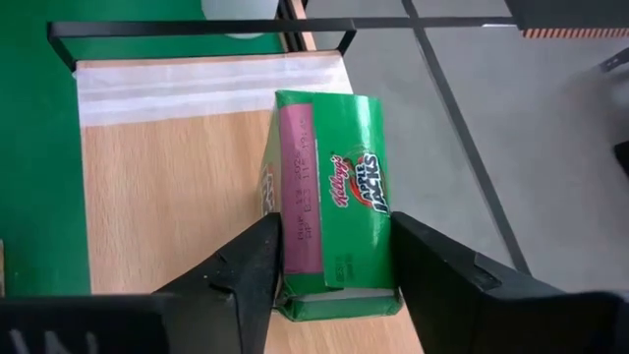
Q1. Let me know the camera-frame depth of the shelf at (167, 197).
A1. Approx. 0.20 metres

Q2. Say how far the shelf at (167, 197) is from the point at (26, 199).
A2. Approx. 0.21 metres

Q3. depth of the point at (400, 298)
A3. Approx. 0.10 metres

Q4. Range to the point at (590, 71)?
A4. Approx. 2.06 metres

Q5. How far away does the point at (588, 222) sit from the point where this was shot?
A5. Approx. 1.63 metres

